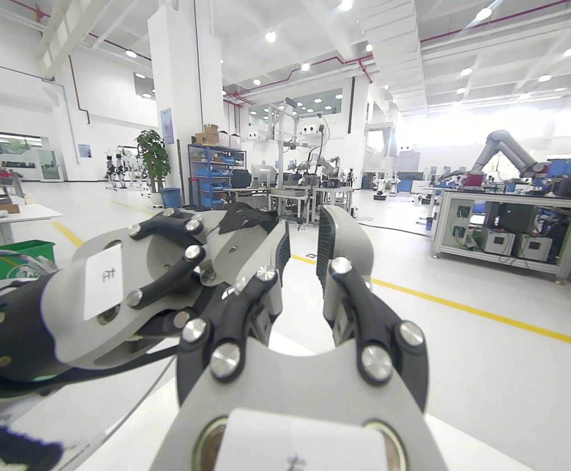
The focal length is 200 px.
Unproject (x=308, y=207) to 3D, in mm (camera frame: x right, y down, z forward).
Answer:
(112, -272, 4156)

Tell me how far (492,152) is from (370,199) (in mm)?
4082

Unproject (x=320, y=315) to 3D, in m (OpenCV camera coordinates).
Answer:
(0.140, 0.766, 1.592)

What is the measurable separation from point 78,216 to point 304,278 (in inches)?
171.29

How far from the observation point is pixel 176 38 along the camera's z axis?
4253 mm

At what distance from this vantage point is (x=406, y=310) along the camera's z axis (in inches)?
65.95

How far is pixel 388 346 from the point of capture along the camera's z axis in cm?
6.3

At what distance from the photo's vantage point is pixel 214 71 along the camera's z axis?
193.45 inches

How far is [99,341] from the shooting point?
0.335 feet

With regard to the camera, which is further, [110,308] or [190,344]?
[110,308]

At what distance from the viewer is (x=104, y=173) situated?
6.155m

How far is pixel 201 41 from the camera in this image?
15.176ft

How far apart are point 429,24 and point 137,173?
851.6 cm

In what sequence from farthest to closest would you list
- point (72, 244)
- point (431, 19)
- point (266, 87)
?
point (266, 87) > point (431, 19) > point (72, 244)

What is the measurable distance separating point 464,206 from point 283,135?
11.357ft

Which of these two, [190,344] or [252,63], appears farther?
[252,63]

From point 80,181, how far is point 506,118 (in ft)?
40.456

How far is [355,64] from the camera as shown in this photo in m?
5.768

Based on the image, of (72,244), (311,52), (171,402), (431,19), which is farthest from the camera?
(311,52)

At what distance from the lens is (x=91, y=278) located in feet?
0.397

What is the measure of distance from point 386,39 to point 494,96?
394.4cm

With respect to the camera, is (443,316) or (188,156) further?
(188,156)

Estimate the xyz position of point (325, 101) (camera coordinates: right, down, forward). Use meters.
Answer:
(0.805, -4.118, 6.863)
